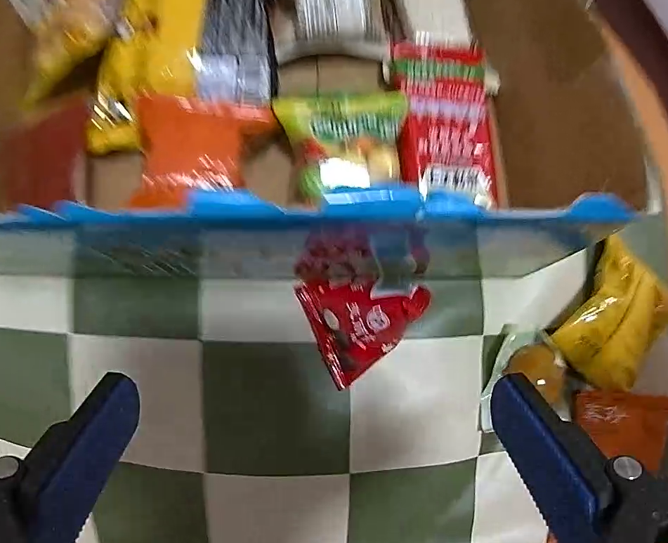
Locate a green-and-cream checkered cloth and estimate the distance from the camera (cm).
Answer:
(240, 441), 21.1 cm

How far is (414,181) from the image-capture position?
0.710ft

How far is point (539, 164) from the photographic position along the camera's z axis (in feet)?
0.743

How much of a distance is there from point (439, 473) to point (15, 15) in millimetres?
375

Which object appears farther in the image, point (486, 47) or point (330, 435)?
point (486, 47)

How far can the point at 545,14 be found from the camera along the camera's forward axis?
0.665 ft

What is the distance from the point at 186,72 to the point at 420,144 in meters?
0.131

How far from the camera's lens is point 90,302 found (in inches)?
8.23

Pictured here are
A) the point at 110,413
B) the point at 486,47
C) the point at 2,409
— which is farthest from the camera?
the point at 486,47

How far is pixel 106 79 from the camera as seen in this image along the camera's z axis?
0.656 feet

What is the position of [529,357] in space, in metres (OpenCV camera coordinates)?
(0.112, 0.050, 0.226)

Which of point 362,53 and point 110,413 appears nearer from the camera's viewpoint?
point 110,413

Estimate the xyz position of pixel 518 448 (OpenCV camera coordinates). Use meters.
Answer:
(0.044, 0.043, 0.090)

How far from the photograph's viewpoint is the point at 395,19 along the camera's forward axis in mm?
238

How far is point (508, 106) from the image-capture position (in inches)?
9.92

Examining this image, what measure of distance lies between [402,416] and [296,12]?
0.788ft

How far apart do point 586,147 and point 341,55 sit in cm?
15.5

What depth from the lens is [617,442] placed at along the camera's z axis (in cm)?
21.4
